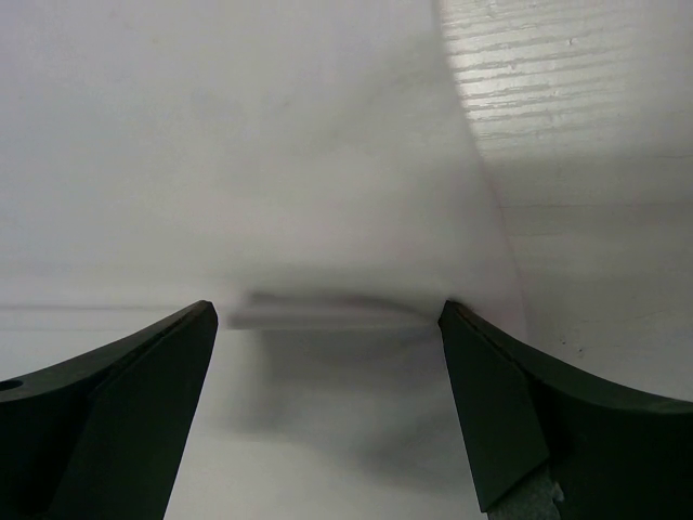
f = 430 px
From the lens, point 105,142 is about 0.169 meters away.
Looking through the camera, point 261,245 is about 0.163 meters away.
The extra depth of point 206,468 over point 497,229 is 0.060 meters.
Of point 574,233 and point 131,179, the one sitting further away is point 131,179.
